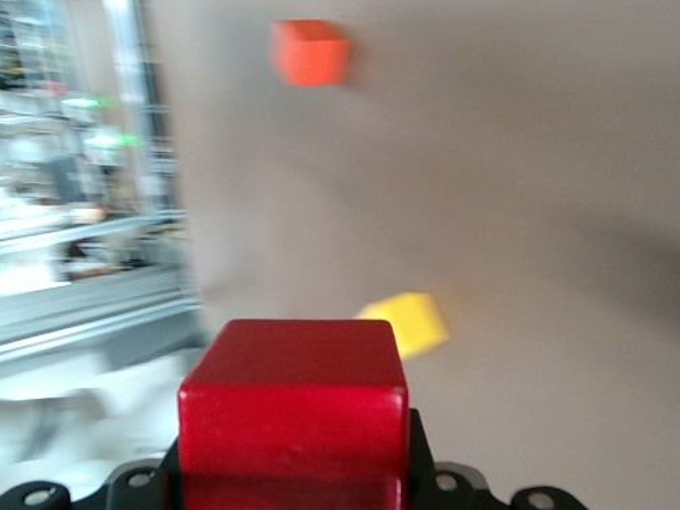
[request] Please tell me whether point (477, 133) or point (621, 220) is farther from the camera. Answer in JSON.
[reply] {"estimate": "point (477, 133)"}
[request] quick q: point (640, 59) under 10 cm from the cam? Answer in JSON.
[reply] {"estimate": false}
[request] camera to point (141, 491) longer than camera to point (654, 331)? Answer in JSON.
[reply] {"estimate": false}
[request] How far into the scene is point (604, 339), counting from the camera in centimeters? Answer in JSON.
[reply] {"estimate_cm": 33.7}
[request] What depth does the camera see point (659, 26) at in centimeters? Answer in JSON.
[reply] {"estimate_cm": 26.3}
